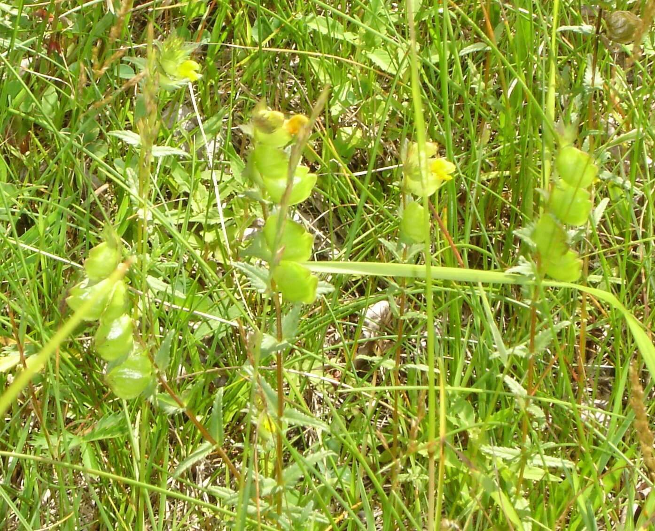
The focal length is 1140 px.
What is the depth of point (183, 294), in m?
0.49
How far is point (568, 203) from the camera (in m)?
0.34
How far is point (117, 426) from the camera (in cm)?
43.0
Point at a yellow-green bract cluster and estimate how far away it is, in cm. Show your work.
Location: (275, 191)
Edges: (263, 104), (297, 301)
Span in the image = sqrt((297 - 263)^2 + (301 - 104)^2) = 200 px
True span ≈ 5.5 cm
Distance = focal length * true span / span in the image = 1140 * 5.5 / 200 = 31.4 cm
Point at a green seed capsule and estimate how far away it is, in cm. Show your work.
Location: (130, 376)
Edges: (116, 393), (147, 356)
Span in the image = sqrt((147 - 116)^2 + (393 - 356)^2) = 48 px
True span ≈ 1.4 cm
Distance = focal length * true span / span in the image = 1140 * 1.4 / 48 = 33.2 cm
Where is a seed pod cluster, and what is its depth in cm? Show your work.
Location: (112, 321)
Edges: (92, 250), (133, 397)
Span in the image = sqrt((133 - 92)^2 + (397 - 250)^2) = 153 px
True span ≈ 4.4 cm
Distance = focal length * true span / span in the image = 1140 * 4.4 / 153 = 32.8 cm
